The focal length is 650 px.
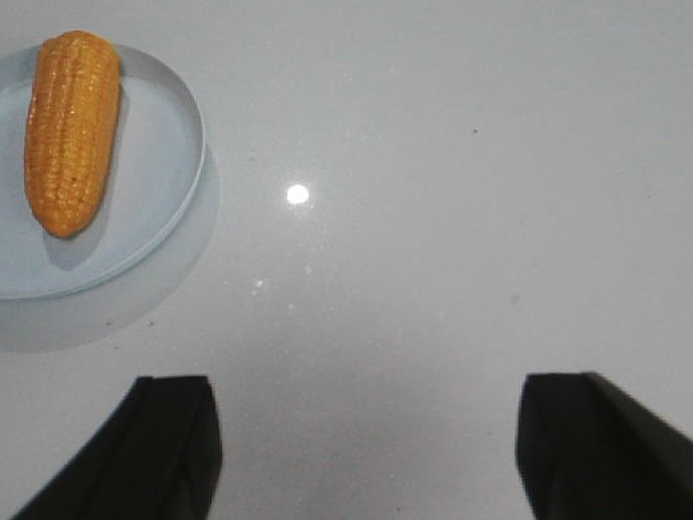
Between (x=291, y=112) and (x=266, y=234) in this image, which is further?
(x=291, y=112)

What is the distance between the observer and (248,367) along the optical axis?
1.142ft

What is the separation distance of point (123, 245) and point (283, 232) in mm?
93

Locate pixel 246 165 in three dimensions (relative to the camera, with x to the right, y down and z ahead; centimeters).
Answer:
(-6.2, -5.9, 40.7)

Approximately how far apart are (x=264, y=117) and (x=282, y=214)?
75 millimetres

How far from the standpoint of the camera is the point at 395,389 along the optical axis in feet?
1.113

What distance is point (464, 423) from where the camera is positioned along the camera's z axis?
1.082 feet

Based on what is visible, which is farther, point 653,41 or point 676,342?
point 653,41

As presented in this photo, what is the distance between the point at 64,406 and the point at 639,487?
320 mm

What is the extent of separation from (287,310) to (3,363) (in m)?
0.153

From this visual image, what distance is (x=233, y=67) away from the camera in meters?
0.443

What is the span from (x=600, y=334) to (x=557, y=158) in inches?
4.45

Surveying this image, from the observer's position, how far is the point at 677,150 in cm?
39.7

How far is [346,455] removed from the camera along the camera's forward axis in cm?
32.6

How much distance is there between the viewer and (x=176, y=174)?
0.404 metres

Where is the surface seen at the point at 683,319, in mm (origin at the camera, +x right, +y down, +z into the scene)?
(179, 32, 350)

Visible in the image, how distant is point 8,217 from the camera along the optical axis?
1.291 ft

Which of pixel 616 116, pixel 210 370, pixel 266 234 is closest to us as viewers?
pixel 210 370

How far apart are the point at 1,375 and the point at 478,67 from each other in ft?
1.113

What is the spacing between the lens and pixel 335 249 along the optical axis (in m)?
0.377

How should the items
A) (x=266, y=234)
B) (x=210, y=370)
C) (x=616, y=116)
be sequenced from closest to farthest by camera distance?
(x=210, y=370) → (x=266, y=234) → (x=616, y=116)

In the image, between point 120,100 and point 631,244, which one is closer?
point 631,244

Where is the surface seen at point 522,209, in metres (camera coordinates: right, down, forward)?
(0.103, -0.030, 0.383)
